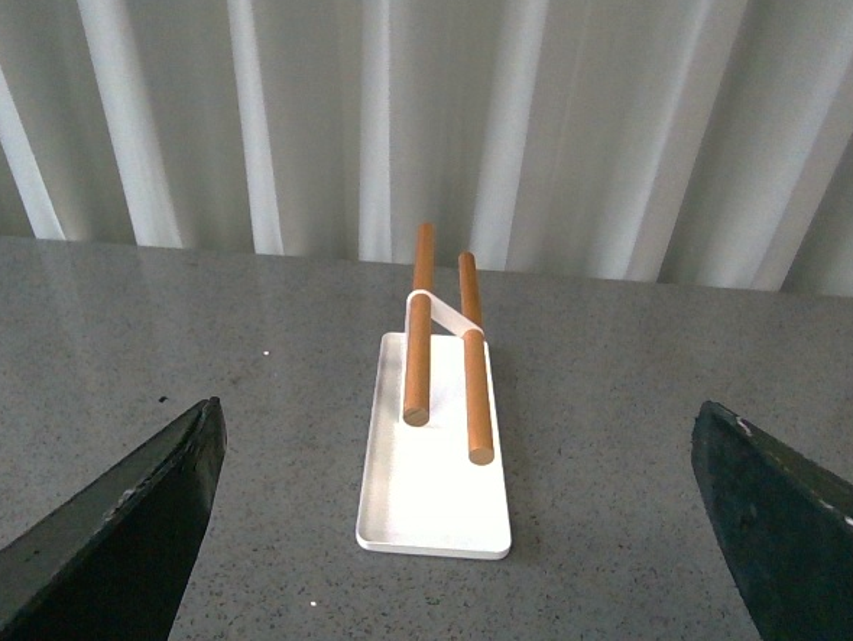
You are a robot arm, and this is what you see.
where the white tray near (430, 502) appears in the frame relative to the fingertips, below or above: below
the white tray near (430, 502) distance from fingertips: 34.1 centimetres
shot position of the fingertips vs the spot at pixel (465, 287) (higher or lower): lower
